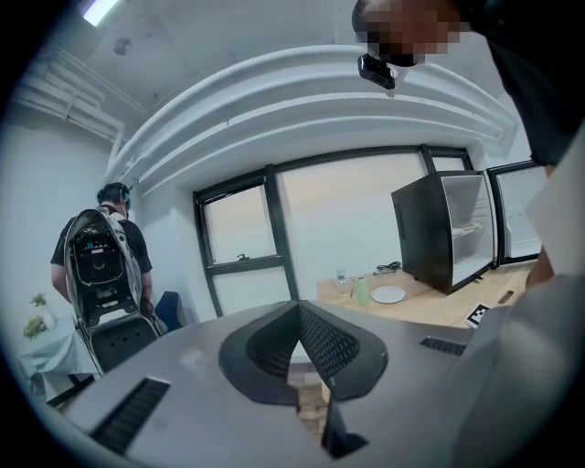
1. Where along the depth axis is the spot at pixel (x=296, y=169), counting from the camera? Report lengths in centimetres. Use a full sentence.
The depth of the spot at pixel (x=296, y=169) is 124 cm.
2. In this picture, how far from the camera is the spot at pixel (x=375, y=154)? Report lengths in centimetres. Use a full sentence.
From where the picture was taken, the spot at pixel (x=375, y=154) is about 112 cm away.
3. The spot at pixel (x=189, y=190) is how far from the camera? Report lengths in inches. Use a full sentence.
The camera sees the spot at pixel (x=189, y=190) at a depth of 49 in.
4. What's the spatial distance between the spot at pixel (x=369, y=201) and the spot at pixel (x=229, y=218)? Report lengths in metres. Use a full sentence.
From the spot at pixel (x=369, y=201) to the spot at pixel (x=229, y=218) it is 1.34 m.
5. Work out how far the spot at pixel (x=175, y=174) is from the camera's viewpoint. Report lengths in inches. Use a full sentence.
The estimated depth of the spot at pixel (x=175, y=174) from the camera is 40 in.
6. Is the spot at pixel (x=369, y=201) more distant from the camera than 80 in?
no
